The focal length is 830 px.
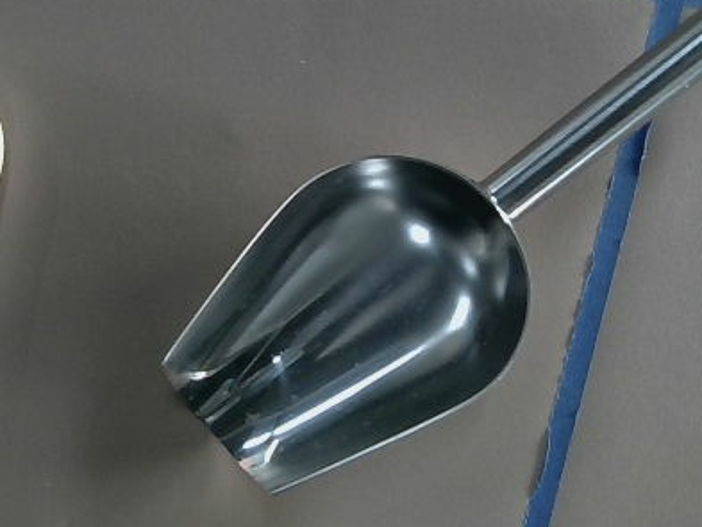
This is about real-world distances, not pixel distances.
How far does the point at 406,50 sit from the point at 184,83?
8.9 centimetres

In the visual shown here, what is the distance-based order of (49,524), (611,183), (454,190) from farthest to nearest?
(49,524) > (611,183) > (454,190)

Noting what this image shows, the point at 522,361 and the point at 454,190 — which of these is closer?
the point at 454,190

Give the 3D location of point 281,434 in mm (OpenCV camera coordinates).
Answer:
(-27, 66, 317)

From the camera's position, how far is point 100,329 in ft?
1.11

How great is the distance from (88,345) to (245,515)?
9.6cm

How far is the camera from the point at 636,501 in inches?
13.23

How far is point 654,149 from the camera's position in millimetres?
323

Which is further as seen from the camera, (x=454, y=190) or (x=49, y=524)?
(x=49, y=524)

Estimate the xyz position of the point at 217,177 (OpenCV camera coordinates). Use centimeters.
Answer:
(-5.4, -3.4, 33.2)

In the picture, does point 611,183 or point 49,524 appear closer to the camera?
point 611,183

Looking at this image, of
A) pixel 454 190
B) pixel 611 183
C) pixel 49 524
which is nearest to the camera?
pixel 454 190

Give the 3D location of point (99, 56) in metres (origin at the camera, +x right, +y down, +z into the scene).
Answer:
(-0.100, -0.083, 0.329)

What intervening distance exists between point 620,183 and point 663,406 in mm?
91

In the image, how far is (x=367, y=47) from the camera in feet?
1.06

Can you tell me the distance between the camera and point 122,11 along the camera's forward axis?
32.8 centimetres

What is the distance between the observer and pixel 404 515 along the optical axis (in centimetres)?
34.1

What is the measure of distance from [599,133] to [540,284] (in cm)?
7.6

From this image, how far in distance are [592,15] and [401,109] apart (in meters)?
0.08

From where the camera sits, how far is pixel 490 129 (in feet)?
1.07

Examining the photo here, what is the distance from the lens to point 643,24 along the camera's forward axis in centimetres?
31.9

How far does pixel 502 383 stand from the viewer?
33.4 cm

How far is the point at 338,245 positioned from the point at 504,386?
0.306ft
